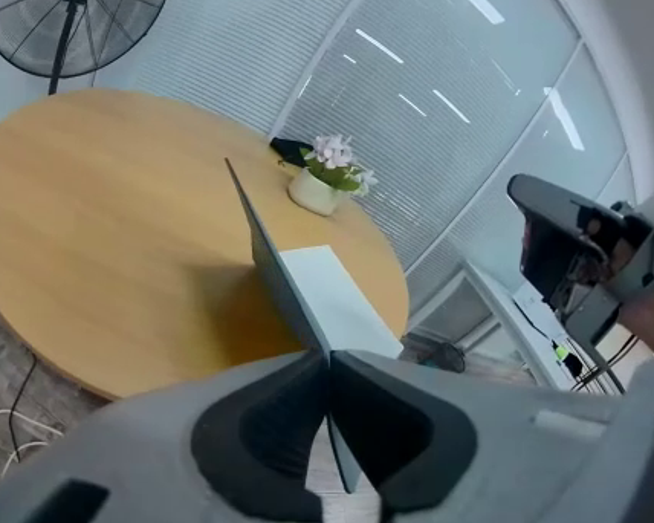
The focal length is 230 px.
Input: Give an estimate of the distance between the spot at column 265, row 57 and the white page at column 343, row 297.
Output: In the real scene, the spot at column 265, row 57 and the white page at column 343, row 297 are separated by 102.1 centimeters, point to point.
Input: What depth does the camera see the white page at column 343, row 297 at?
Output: The white page at column 343, row 297 is at a depth of 32.4 centimeters.
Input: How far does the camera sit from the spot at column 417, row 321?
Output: The distance between the lens and the spot at column 417, row 321 is 168.9 centimeters.
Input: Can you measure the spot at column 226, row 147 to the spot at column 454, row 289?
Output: A string stretched from the spot at column 226, row 147 to the spot at column 454, row 289 would measure 158.7 centimeters.
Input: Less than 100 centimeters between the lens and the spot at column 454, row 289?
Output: No.
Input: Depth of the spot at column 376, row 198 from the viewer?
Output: The range from the camera to the spot at column 376, row 198 is 115.1 centimeters.
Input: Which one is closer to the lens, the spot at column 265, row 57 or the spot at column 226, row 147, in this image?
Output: Looking at the spot at column 265, row 57 and the spot at column 226, row 147, what sits nearer the lens is the spot at column 226, row 147.
